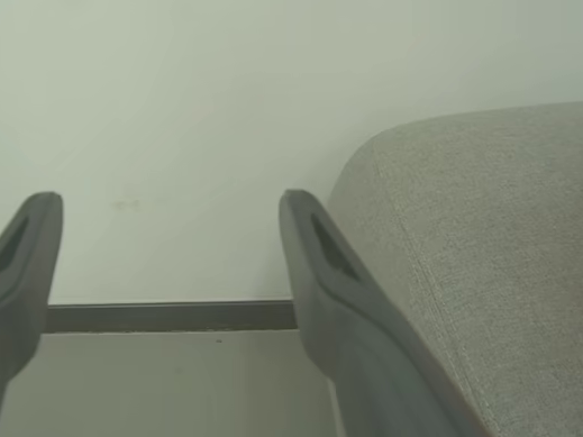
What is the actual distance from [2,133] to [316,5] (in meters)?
0.387

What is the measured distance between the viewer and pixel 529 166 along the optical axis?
0.438m

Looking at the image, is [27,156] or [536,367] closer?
[536,367]

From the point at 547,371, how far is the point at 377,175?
0.765ft

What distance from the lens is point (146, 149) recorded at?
2.071 feet

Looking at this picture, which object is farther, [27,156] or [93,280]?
[93,280]

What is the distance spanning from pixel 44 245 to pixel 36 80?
0.563 meters

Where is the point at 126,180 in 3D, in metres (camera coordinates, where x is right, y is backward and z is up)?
(-0.201, -0.652, 0.047)

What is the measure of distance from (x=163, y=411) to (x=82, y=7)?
0.482 m

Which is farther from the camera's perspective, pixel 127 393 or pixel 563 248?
pixel 127 393

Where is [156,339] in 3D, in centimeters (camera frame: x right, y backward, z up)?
(-19.1, -77.0, -17.3)

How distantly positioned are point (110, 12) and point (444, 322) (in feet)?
1.437

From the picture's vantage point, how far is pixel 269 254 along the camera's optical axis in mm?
721

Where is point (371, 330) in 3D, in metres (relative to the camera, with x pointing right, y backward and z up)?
(0.011, -0.085, -0.016)

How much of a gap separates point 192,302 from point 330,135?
0.994ft

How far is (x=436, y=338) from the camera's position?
0.338 metres

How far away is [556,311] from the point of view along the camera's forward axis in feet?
1.059

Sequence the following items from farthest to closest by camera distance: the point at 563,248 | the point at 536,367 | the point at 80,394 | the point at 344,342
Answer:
the point at 80,394 > the point at 563,248 > the point at 536,367 > the point at 344,342

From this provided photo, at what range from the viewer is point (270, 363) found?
741 mm

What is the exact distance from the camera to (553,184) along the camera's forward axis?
1.356ft

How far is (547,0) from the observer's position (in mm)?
570

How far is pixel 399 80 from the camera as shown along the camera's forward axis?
605 millimetres

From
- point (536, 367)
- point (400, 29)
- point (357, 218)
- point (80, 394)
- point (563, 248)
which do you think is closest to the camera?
point (536, 367)
